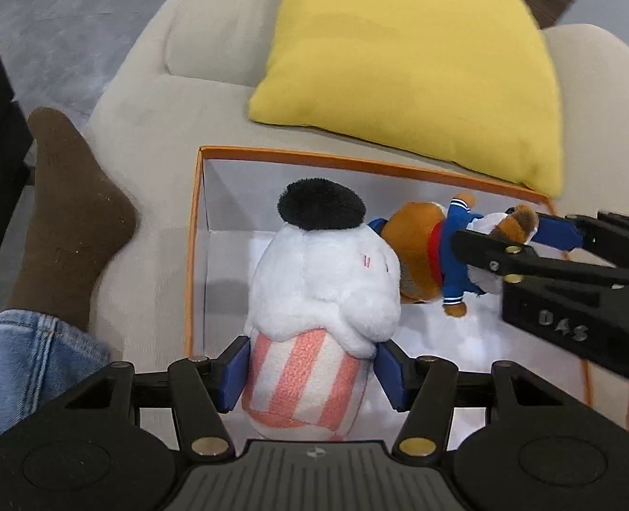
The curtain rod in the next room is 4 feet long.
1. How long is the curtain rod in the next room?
The curtain rod is 4 feet long.
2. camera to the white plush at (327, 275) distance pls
5.5 in.
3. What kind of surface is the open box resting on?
A light beige upholstered seat
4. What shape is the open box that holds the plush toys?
Rectangular
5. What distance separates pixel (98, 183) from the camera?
11.4 in.
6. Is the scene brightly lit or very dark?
Brightly lit
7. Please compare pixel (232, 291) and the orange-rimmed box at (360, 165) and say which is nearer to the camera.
The orange-rimmed box at (360, 165).
